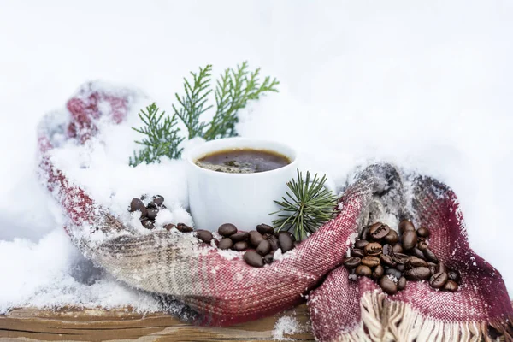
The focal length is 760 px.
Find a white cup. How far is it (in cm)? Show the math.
Location: (237, 187)
Opposite edges: (189, 202), (297, 167)
Apparent span = √((297 − 189)² + (202 − 167)²) = 114 px
True span ≈ 6.9 cm
Distance from the camera = focal length × true span / apparent span = 760 × 6.9 / 114 = 46.0 cm
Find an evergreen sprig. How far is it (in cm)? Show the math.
Location: (197, 106)
Opposite edges: (130, 159), (268, 77)
Apparent span = √((268 − 130)² + (159 − 77)²) = 161 px
True span ≈ 12.2 cm
Distance from the camera = focal length × true span / apparent span = 760 × 12.2 / 161 = 57.6 cm
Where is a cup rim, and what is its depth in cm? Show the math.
Location: (242, 140)
Opposite edges: (186, 156), (297, 156)
Apparent span = 297 − 186 = 111 px
True span ≈ 7.0 cm
Distance from the camera = focal length × true span / apparent span = 760 × 7.0 / 111 = 47.9 cm
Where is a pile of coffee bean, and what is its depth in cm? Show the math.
Location: (398, 258)
Opposite edges: (353, 245), (459, 275)
Apparent span = √((459 − 353)² + (275 − 245)²) = 110 px
True span ≈ 6.5 cm
Distance from the camera = focal length × true span / apparent span = 760 × 6.5 / 110 = 44.9 cm
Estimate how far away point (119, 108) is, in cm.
59.5
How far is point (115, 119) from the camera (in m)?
0.588
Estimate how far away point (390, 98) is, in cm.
62.4
